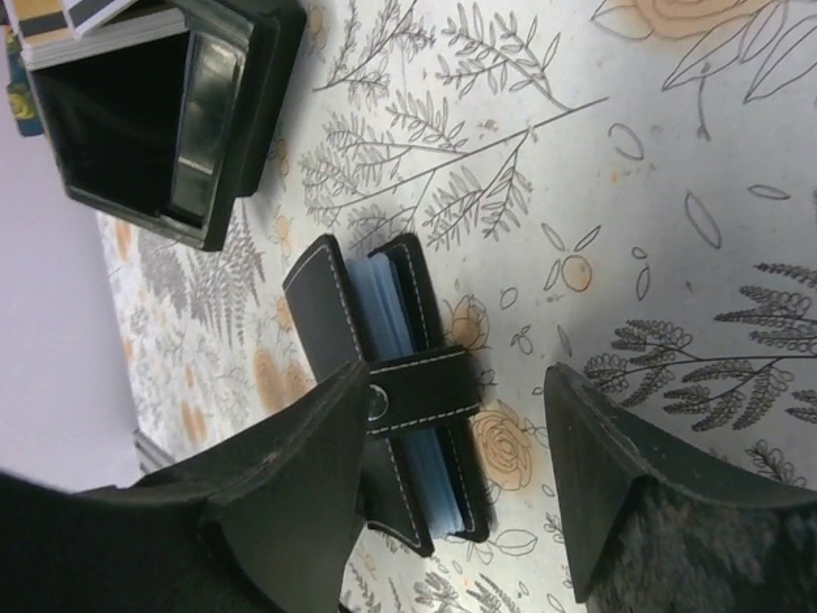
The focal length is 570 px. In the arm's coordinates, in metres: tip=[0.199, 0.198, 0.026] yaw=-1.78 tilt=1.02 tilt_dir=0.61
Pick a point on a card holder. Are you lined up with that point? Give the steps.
Card holder: at (421, 383)
Where the gripper would land, going straight down: (516, 356)
Gap right in the picture ~ -0.018 m
Gap up in the picture ~ -0.009 m
Picture right, in the arm's axes = (cos(yaw), sin(yaw)) = (cos(-1.78), sin(-1.78)) = (-0.208, -0.978)
Picture up, in the arm's axes = (-sin(yaw), cos(yaw)) = (0.978, -0.208)
Move = gap right * picture right + gap up * picture up = -0.018 * (-0.208, -0.978) + (-0.009) * (0.978, -0.208) = (-0.005, 0.019) m
New position = tip + move = (0.199, 0.198) + (-0.005, 0.019) = (0.194, 0.217) m
Length of the move = sqrt((-0.005)**2 + 0.019**2) = 0.01965 m
Lined up (within 0.02 m)? 0.01965 < 0.02, so yes
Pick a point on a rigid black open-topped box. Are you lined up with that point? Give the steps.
Rigid black open-topped box: at (160, 109)
Where the gripper would land, going straight down: (516, 356)
Gap right in the picture ~ -0.247 m
Gap up in the picture ~ 0.084 m
Picture right, in the arm's axes = (cos(yaw), sin(yaw)) = (cos(-1.78), sin(-1.78)) = (-0.208, -0.978)
Picture up, in the arm's axes = (-sin(yaw), cos(yaw)) = (0.978, -0.208)
Move = gap right * picture right + gap up * picture up = -0.247 * (-0.208, -0.978) + 0.084 * (0.978, -0.208) = (0.134, 0.224) m
New position = tip + move = (0.199, 0.198) + (0.134, 0.224) = (0.333, 0.422) m
Length of the move = sqrt(0.134**2 + 0.224**2) = 0.261 m
Lined up (within 0.02 m)? 0.261 >= 0.02, so no
